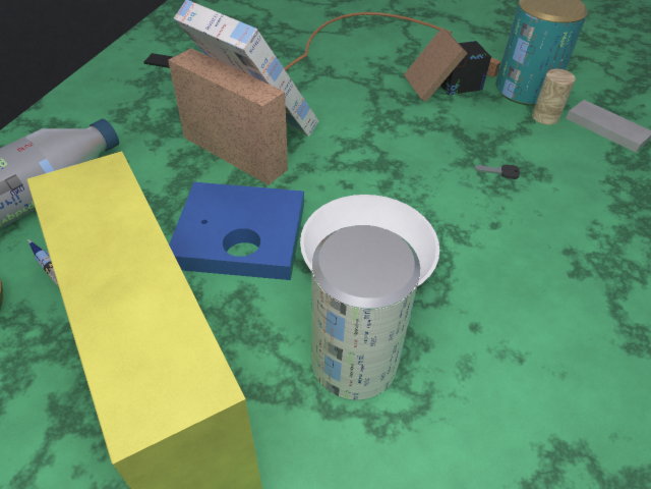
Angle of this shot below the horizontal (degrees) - 48 degrees
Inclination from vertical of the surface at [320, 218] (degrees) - 38 degrees
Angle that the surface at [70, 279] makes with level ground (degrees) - 0 degrees
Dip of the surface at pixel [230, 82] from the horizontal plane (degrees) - 0 degrees
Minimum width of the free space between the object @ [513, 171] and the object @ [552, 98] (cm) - 9.7 cm
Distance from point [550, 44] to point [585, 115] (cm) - 9.4 cm
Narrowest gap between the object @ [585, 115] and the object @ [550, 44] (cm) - 2.9 cm
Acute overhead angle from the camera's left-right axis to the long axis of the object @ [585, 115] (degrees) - 46 degrees
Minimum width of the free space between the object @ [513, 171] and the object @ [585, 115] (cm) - 12.5 cm
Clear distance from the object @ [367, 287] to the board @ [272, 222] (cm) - 6.2 cm
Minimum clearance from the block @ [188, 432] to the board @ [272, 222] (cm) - 1.2 cm
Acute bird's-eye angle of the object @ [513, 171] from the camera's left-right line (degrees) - 9 degrees
